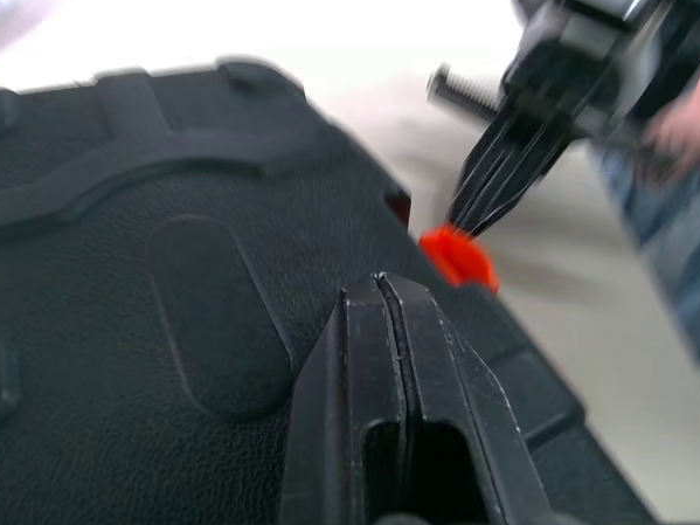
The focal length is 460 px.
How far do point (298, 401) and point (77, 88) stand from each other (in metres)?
0.151

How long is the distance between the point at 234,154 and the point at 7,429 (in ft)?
0.289

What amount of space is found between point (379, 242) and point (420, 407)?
0.227 ft

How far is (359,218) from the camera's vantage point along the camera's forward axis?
12.9 cm

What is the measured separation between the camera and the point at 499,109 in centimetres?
21.3

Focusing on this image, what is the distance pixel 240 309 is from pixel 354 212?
4.5 centimetres

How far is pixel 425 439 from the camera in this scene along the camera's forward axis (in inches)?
2.32

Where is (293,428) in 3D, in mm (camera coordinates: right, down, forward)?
(-7, 21, 59)

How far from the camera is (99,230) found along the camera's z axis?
0.114 meters

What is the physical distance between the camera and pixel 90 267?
4.19 inches

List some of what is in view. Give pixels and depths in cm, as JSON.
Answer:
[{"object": "lid", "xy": [143, 276], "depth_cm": 10.6}, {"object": "latch", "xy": [458, 254], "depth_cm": 13.6}]

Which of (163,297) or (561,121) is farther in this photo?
(561,121)

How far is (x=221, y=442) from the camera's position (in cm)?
8.2

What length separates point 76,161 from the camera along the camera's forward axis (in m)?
0.131

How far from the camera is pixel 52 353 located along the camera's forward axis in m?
0.091

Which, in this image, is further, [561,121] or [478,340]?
[561,121]

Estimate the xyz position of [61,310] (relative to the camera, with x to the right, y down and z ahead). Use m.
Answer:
(-0.063, 0.010, 0.098)

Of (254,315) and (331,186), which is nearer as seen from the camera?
(254,315)
